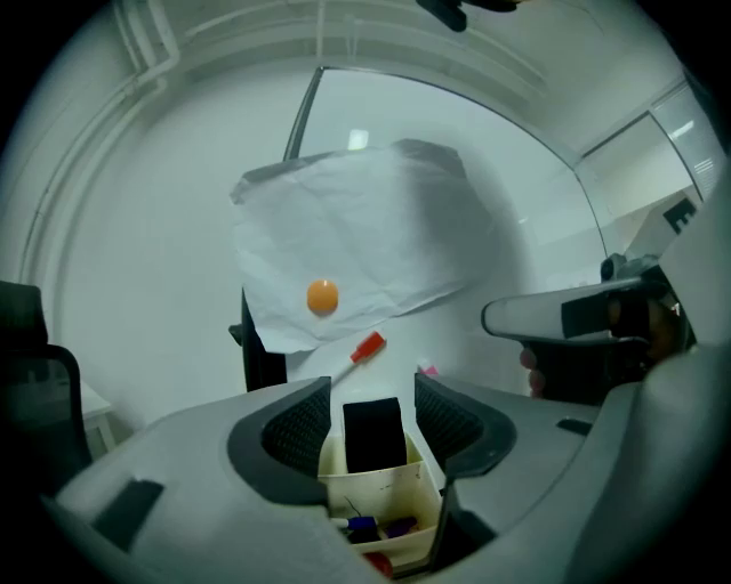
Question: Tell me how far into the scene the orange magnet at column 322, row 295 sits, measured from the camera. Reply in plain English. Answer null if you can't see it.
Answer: The orange magnet at column 322, row 295 sits about 159 millimeters away.

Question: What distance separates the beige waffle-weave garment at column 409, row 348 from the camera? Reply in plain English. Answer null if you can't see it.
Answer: null

